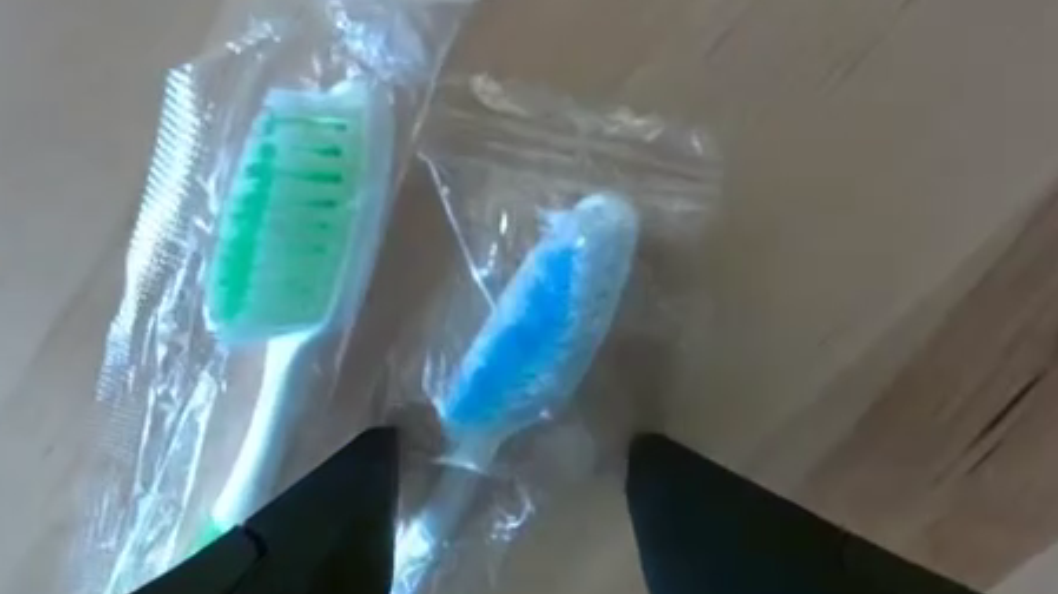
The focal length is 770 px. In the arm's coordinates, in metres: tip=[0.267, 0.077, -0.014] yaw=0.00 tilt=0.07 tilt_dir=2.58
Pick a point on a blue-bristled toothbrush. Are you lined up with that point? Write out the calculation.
Blue-bristled toothbrush: at (529, 350)
Going straight down, the gripper lands at: (516, 477)
Error right in the image ≈ 0.001 m
Error up in the image ≈ 0.023 m
Image right, in the arm's axes = (cos(yaw), sin(yaw)) = (cos(0.00), sin(0.00)) = (1.000, 0.000)
Image up, in the arm's axes = (-sin(yaw), cos(yaw)) = (0.000, 1.000)
Move = error right * image right + error up * image up = 0.001 * (1.000, 0.000) + 0.023 * (0.000, 1.000) = (0.001, 0.023) m
Target = tip + move = (0.267, 0.077) + (0.001, 0.023) = (0.268, 0.100) m
Distance to move = sqrt(0.001^2 + 0.023^2) = 0.023 m
Lined up (within 0.02 m)? 0.023 >= 0.02, so no
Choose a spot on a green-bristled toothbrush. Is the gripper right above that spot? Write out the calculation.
Green-bristled toothbrush: at (265, 220)
Going straight down, the gripper lands at: (516, 477)
Error right in the image ≈ -0.029 m
Error up in the image ≈ 0.039 m
Image right, in the arm's axes = (cos(yaw), sin(yaw)) = (cos(0.00), sin(0.00)) = (1.000, 0.000)
Image up, in the arm's axes = (-sin(yaw), cos(yaw)) = (0.000, 1.000)
Move = error right * image right + error up * image up = -0.029 * (1.000, 0.000) + 0.039 * (0.000, 1.000) = (-0.029, 0.039) m
Target = tip + move = (0.267, 0.077) + (-0.029, 0.039) = (0.238, 0.116) m
Distance to move = sqrt((-0.029)^2 + 0.039^2) = 0.049 m
Lined up (within 0.02 m)? 0.049 >= 0.02, so no
